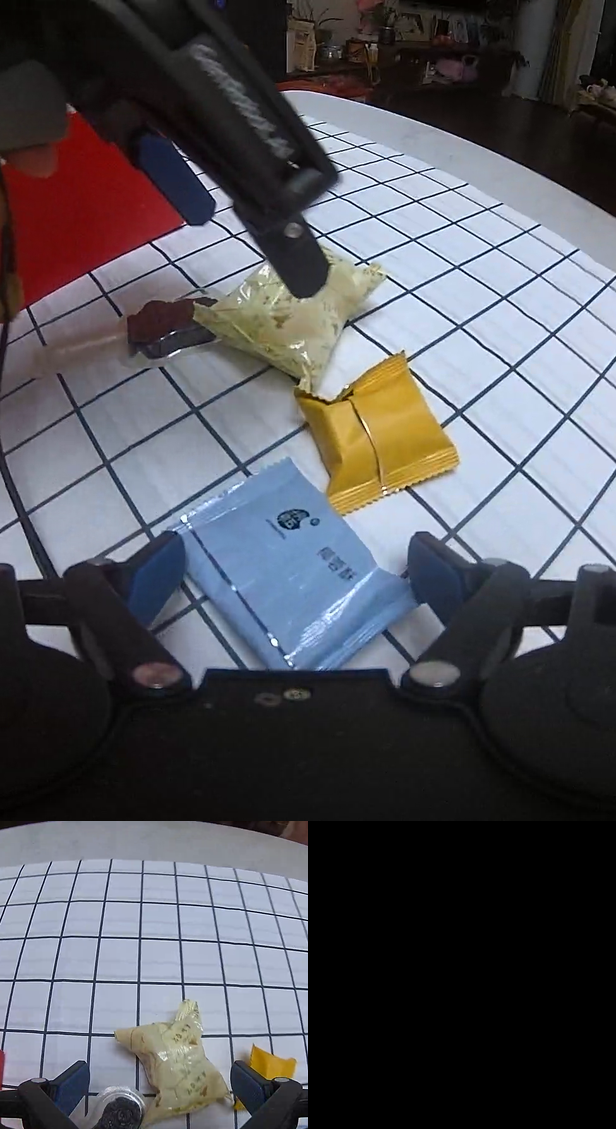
distance camera point 200,1126
Roughly is fine.
Answer:
180 mm
distance camera the golden packet near 271,1062
Roughly is fine.
Answer:
185 mm
distance camera the pale yellow snack packet near 177,1070
Roughly is fine.
Answer:
164 mm
distance camera the checked cloth near 163,939
Roughly is fine.
Answer:
260 mm
distance camera point 154,867
Roughly is fine.
Answer:
311 mm
